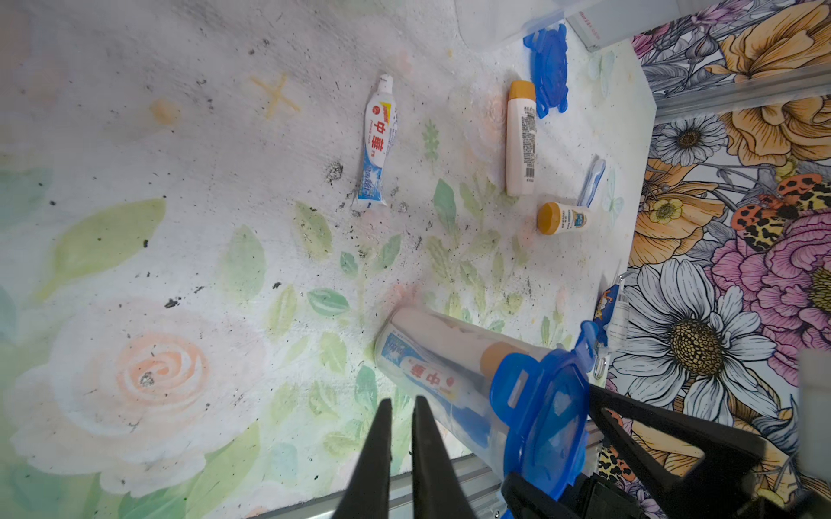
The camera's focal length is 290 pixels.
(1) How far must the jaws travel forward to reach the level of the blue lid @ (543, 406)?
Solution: 4.4 cm.
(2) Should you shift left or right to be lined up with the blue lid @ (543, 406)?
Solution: Right.
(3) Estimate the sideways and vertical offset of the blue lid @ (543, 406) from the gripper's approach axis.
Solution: Right: 7.5 cm, down: 5.5 cm.
